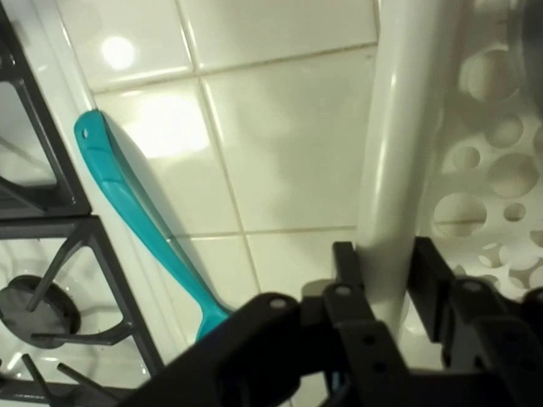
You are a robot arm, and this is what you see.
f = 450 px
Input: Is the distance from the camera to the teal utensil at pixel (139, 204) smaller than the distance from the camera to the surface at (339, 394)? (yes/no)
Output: no
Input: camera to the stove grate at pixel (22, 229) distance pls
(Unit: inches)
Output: It's 15.7 inches away.
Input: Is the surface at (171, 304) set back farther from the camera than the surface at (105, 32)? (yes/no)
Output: yes
